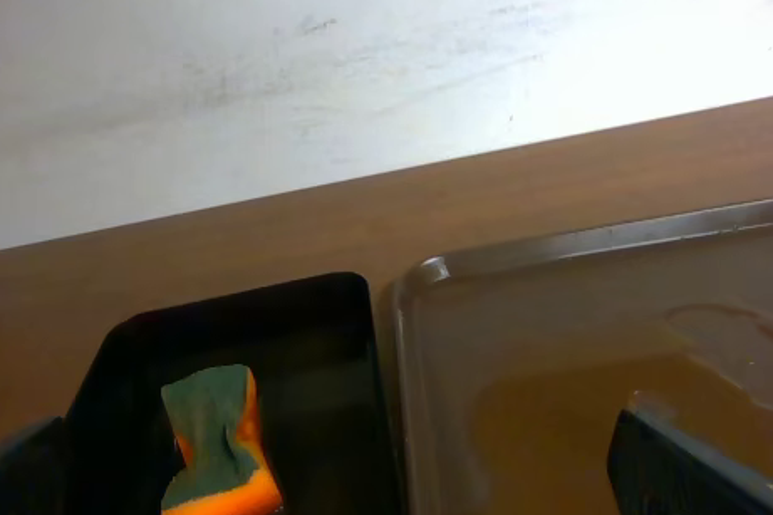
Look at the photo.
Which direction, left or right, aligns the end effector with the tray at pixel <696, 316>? right
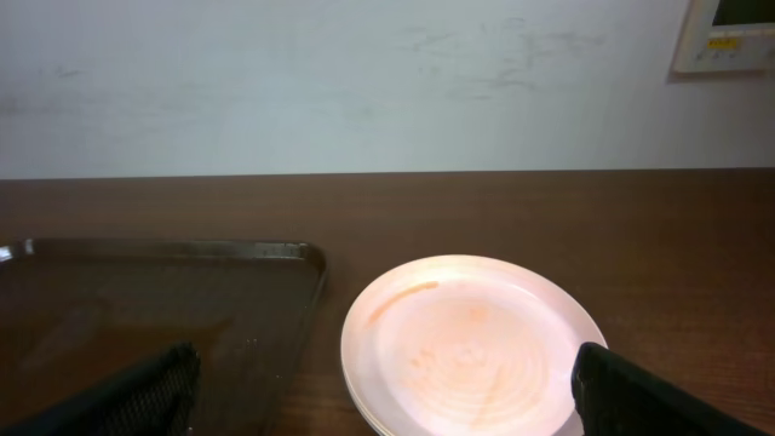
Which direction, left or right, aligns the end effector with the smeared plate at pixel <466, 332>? right
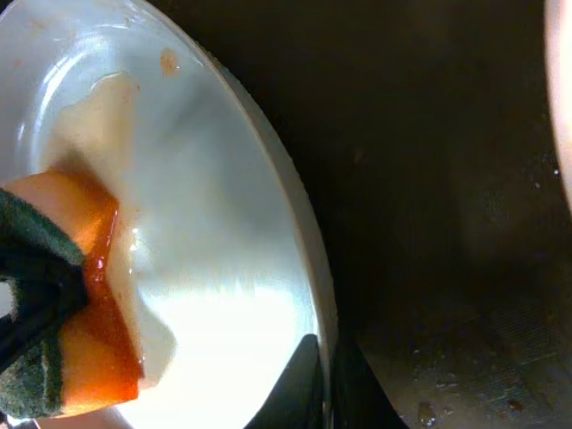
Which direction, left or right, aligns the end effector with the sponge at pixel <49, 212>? left
